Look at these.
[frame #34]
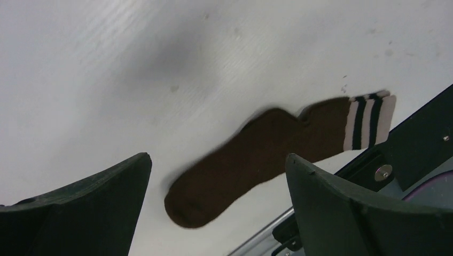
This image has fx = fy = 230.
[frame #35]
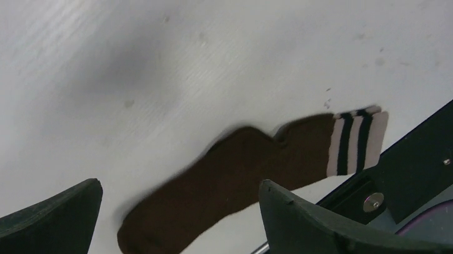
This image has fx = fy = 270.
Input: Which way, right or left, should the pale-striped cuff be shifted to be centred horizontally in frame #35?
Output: left
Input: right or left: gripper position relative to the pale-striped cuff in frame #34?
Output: left
